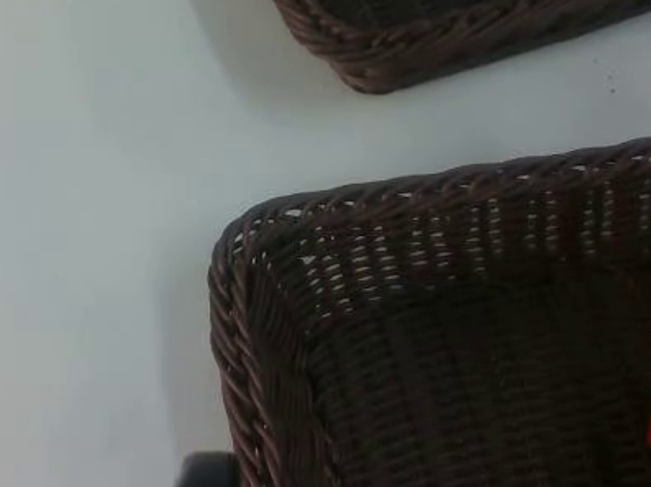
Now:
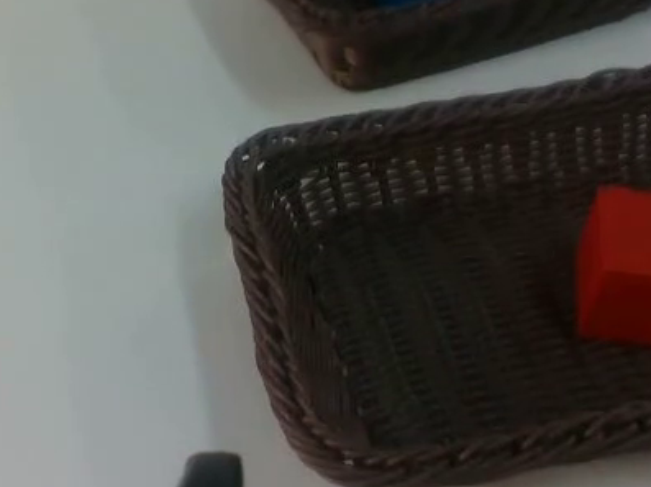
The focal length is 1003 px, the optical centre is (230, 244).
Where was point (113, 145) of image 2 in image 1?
[77, 161]
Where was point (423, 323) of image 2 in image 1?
[444, 445]
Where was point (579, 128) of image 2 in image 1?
[645, 196]
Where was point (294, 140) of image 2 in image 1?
[299, 214]
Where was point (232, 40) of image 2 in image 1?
[222, 9]
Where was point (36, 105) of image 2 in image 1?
out of view
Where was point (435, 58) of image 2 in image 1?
[470, 59]
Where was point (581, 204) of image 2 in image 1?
[637, 277]
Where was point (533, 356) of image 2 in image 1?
out of view
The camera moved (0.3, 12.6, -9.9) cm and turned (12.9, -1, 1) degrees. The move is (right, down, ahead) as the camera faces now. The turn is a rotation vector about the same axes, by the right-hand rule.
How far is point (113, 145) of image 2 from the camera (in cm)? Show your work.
Same point in image 1: (77, 161)
Lens distortion: small
With the camera's turn undone = (77, 161) rotated by (-12.9, 1, -1) degrees = (94, 390)
Disparity in y = 390 - 145 = 245 px
Pixels from centre = 390 - 244 = 146 px
Depth = (focal length · move down - pixels from centre · move ahead) / disparity = (1003 · 12.6 - 146 · (-9.9)) / 245 = (12637.8 - (-1445.4)) / 245 = 14083.2 / 245 = 57.5 cm
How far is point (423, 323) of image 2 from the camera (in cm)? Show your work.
Same point in image 1: (444, 445)
Lens distortion: small
With the camera's turn undone = (444, 445) rotated by (-12.9, 1, -1) degrees = (485, 692)
Disparity in y = 692 - 323 = 369 px
Pixels from centre = 692 - 244 = 448 px
Depth = (focal length · move down - pixels from centre · move ahead) / disparity = (1003 · 12.6 - 448 · (-9.9)) / 369 = (12637.8 - (-4435.2)) / 369 = 17073 / 369 = 46.3 cm
